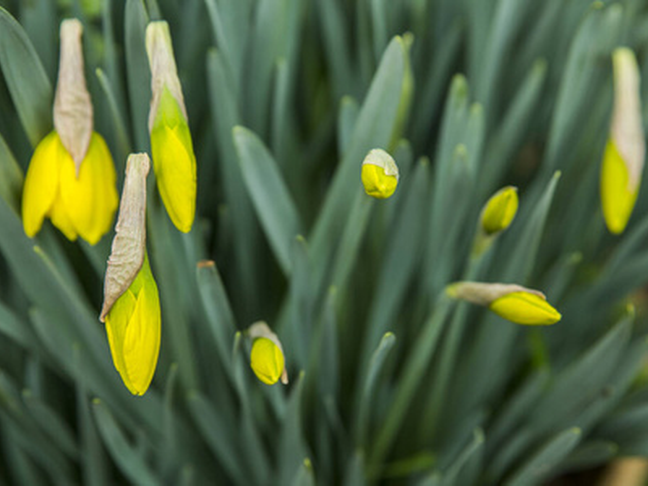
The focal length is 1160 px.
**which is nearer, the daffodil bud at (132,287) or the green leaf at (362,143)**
the daffodil bud

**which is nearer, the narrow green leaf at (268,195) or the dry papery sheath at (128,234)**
the dry papery sheath

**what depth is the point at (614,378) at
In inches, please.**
13.2 inches

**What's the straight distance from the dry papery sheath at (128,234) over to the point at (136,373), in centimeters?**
3.1 centimeters

